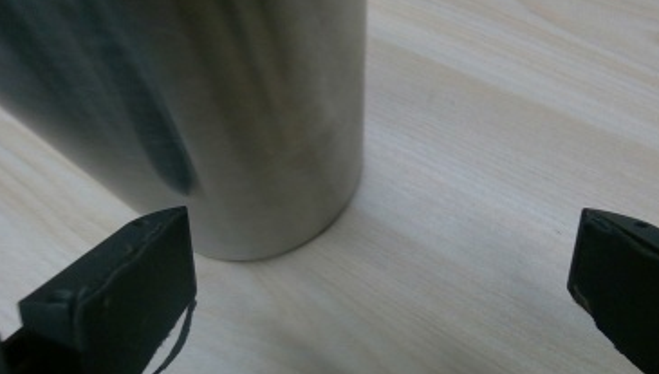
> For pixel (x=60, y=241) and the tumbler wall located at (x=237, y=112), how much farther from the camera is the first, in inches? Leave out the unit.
3
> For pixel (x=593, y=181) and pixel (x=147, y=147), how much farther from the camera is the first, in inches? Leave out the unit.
3
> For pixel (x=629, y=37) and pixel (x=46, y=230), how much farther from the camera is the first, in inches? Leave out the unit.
1
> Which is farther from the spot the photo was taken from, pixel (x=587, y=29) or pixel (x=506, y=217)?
pixel (x=587, y=29)
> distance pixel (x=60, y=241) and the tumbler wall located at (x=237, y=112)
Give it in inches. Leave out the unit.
5
